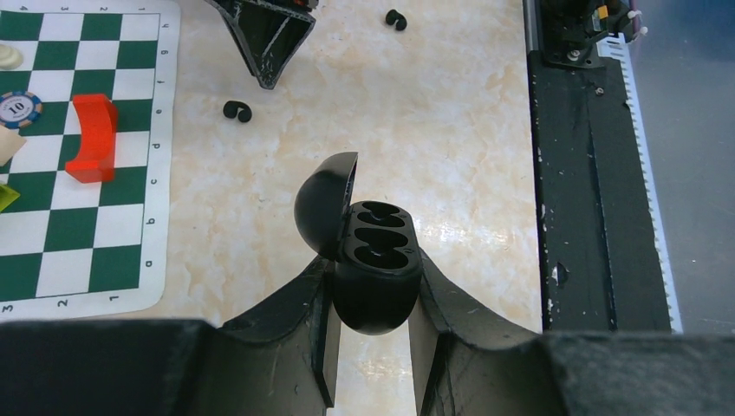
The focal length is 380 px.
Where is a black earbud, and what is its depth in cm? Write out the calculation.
Pixel: (236, 108)
Opposite edges: (224, 107), (251, 114)
Apparent size = sqrt((251 - 224)**2 + (114 - 107)**2) = 28 px
True size ~ 2.8 cm
Depth = focal length * true size / apparent size = 380 * 2.8 / 28 = 38.0 cm
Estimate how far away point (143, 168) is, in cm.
33.7
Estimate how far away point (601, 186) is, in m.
0.386
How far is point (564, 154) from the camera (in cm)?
39.8
